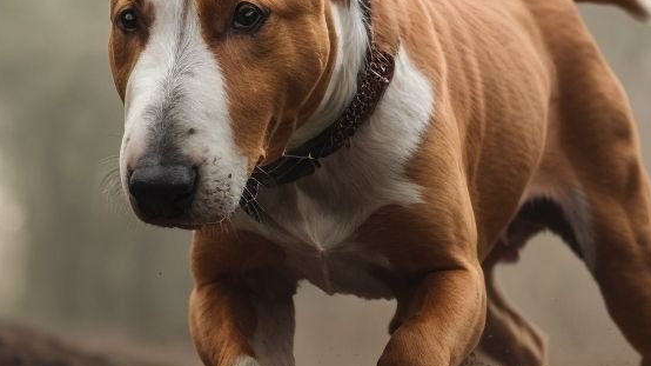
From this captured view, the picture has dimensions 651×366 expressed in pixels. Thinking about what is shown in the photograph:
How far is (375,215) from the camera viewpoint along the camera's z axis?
473 centimetres

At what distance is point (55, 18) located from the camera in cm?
3166

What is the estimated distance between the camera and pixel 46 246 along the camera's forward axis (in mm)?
37764

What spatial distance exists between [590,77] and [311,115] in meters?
2.17

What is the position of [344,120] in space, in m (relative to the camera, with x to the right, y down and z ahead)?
(0.06, -0.20, 4.66)

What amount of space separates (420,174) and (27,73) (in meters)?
28.4

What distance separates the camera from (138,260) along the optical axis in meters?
34.9

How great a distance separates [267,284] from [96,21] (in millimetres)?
27296

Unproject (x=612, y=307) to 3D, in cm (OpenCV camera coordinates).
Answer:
(127, 55, 635)

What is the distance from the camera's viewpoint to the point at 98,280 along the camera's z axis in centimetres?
3871

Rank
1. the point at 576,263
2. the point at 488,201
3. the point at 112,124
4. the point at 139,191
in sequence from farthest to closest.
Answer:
the point at 112,124 → the point at 576,263 → the point at 488,201 → the point at 139,191

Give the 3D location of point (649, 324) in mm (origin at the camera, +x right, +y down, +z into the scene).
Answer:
(1432, 624, 6331)

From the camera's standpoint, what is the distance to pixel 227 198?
3.91 metres

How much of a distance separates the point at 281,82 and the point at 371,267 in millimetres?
1000

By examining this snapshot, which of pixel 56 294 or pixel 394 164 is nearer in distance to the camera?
pixel 394 164

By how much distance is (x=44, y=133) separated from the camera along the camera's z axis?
36.5m

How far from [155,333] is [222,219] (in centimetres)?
2094

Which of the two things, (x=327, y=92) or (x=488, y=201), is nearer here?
(x=327, y=92)

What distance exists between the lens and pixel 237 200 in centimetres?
397

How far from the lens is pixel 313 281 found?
200 inches

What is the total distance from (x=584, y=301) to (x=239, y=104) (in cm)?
1360

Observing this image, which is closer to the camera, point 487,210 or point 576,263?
point 487,210

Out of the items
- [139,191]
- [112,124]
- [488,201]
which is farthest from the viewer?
[112,124]
